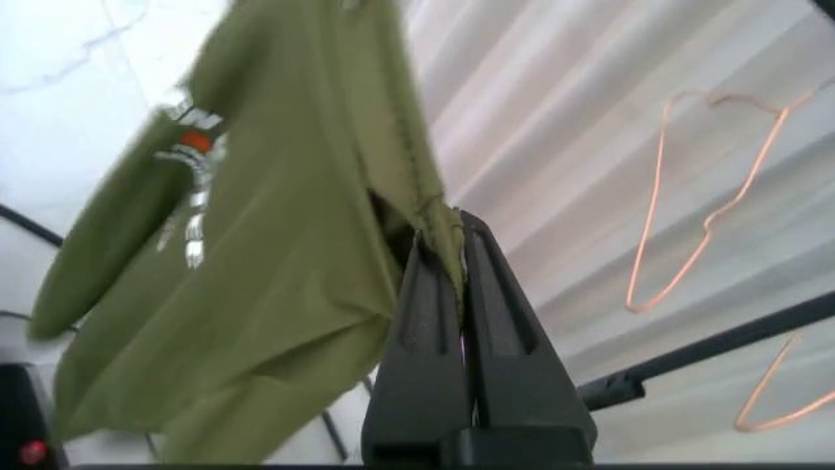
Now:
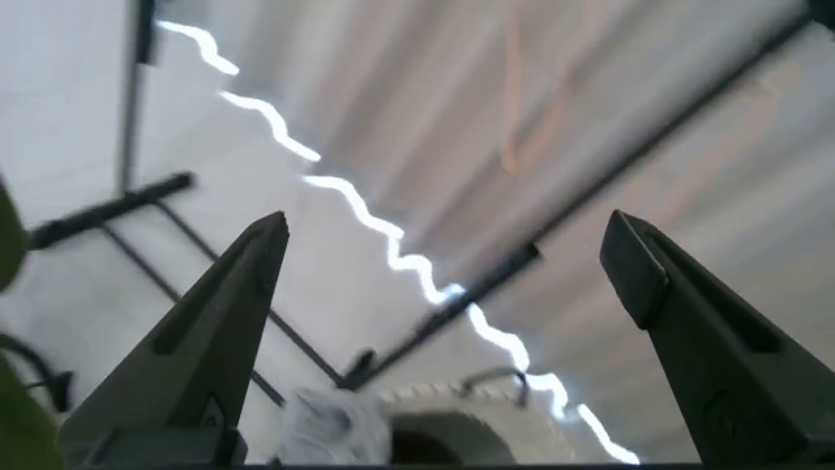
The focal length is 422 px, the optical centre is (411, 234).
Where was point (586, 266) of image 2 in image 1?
[688, 406]
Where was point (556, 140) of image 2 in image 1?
[681, 262]
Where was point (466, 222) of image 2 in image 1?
[562, 319]
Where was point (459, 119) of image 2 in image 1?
[580, 216]
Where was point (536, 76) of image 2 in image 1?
[672, 193]
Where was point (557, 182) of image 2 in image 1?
[673, 305]
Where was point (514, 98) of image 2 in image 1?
[643, 210]
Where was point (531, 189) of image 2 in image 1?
[641, 305]
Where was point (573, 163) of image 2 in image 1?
[695, 291]
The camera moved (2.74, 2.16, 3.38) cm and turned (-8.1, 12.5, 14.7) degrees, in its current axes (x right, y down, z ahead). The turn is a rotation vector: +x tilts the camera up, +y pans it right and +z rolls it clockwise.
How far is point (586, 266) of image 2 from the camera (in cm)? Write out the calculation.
In image 1: (688, 406)
Lens distortion: small
With the camera's turn undone = (688, 406) rotated by (8.1, -12.5, -14.7) degrees = (587, 272)
Parallax in y = 272 - 266 = 6 px, too small to triangulate
Estimated depth ≈ 122.9 cm
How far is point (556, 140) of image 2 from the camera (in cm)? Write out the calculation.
In image 1: (681, 262)
Lens distortion: small
With the camera's turn undone = (681, 262) rotated by (8.1, -12.5, -14.7) degrees = (560, 151)
Parallax in y = 151 - 140 = 11 px
Pixels from centre = 151 - 234 = -83 px
Depth = (focal length × move down - pixels from centre × move ahead) / parallax = (422 × 2.16 - (-83) × 3.38) / 11 = (911.52 - (-280.54)) / 11 = 1192.06 / 11 = 108.4 cm
